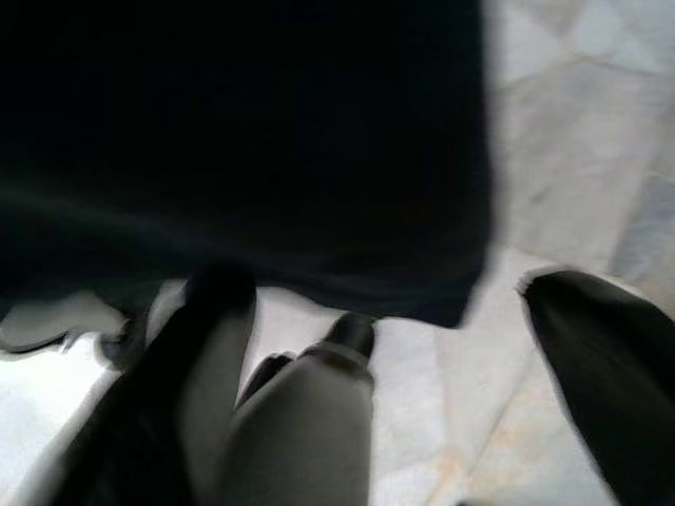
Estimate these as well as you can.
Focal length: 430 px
| closest between the surface at (53, 414) and the surface at (556, 300) | surface at (556, 300) |
| the surface at (632, 218) distance from lens (centimeters) | 62.5 |
| viewer distance to the surface at (574, 174) (centimeters) | 62.0 |
| the surface at (655, 372) depth (centimeters) | 6.2 |
| lens-to-surface at (516, 393) distance (centimeters) | 62.7 |
| depth at the surface at (621, 343) (centimeters) | 6.8 |
| estimated 3D distance, the surface at (556, 300) to the surface at (574, 174) (centimeters) | 62.5 |
